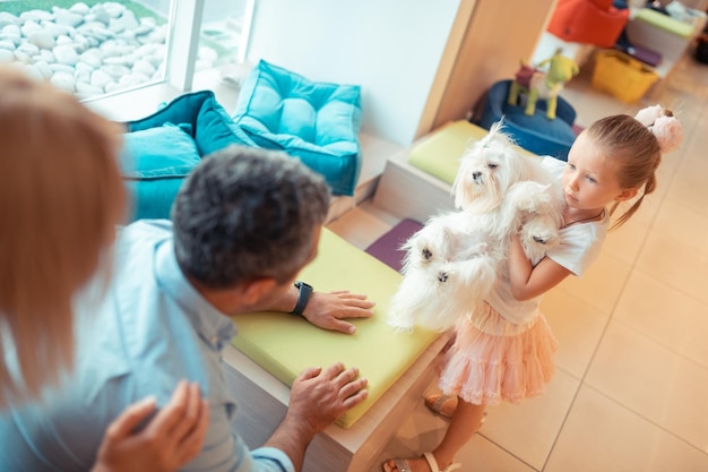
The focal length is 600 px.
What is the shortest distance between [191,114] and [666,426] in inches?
82.1

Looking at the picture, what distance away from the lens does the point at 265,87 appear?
2455 millimetres

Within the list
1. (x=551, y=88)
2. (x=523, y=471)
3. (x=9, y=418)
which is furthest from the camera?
(x=551, y=88)

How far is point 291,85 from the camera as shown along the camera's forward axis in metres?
2.67

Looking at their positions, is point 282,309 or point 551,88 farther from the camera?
point 551,88

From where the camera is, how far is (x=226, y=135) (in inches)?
71.6

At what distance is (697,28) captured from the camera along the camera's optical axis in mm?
6406

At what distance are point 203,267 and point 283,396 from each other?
67cm

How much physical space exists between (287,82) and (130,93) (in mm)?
663

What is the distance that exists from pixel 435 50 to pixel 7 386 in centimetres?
222

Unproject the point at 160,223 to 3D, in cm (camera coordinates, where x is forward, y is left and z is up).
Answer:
(110, 35, 2)

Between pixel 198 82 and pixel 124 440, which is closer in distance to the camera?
pixel 124 440

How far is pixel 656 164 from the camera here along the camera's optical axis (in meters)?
1.45

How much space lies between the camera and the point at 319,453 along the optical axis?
4.77 feet

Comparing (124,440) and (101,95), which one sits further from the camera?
(101,95)

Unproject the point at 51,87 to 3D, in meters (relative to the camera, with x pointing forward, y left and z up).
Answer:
(0.71, 0.35, 0.17)

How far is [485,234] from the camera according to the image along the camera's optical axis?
154 centimetres

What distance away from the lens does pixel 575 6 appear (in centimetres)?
447

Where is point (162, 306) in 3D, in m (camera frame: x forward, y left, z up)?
(0.89, 0.28, -0.10)

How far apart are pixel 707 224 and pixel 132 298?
12.8ft

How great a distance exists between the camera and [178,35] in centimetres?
249

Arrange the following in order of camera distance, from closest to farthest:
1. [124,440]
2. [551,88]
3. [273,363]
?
1. [124,440]
2. [273,363]
3. [551,88]

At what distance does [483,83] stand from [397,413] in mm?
2180
